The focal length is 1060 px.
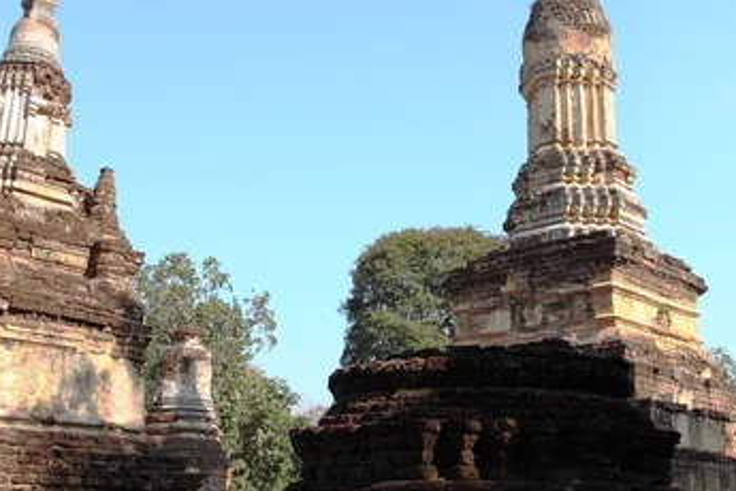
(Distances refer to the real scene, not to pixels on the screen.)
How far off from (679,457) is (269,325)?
23.2m

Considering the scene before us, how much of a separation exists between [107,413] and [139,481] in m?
1.57

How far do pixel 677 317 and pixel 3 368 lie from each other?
37.6 feet

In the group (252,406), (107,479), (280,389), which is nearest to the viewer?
(107,479)

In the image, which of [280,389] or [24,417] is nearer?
[24,417]

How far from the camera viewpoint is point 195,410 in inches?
786

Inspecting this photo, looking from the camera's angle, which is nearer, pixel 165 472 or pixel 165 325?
pixel 165 472

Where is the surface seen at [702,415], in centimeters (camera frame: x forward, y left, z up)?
(1628, -517, -262)

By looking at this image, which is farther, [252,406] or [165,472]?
[252,406]

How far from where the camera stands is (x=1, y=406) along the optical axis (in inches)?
614

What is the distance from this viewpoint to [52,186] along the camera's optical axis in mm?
18865

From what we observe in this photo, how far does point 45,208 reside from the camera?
18667mm

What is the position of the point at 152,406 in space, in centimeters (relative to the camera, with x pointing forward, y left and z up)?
(2050, 420, -314)

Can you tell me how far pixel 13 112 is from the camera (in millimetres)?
19335

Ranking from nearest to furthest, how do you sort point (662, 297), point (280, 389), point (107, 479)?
point (107, 479) < point (662, 297) < point (280, 389)

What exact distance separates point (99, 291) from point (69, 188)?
2809 mm

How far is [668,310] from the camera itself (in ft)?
61.0

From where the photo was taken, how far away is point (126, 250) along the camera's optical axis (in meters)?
17.9

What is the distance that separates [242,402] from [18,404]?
15059 millimetres

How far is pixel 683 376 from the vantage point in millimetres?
17444

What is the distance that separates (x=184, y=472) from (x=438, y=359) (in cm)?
795

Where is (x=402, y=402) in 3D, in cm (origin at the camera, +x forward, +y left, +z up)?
(955, -31, -143)

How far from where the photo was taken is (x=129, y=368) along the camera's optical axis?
1720 centimetres
